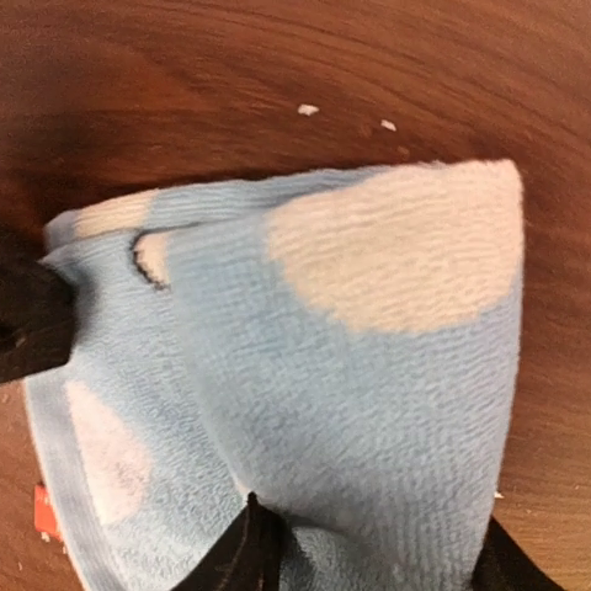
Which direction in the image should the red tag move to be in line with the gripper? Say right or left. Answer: right
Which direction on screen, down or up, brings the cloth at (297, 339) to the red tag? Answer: down
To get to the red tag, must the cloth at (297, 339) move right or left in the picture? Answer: left
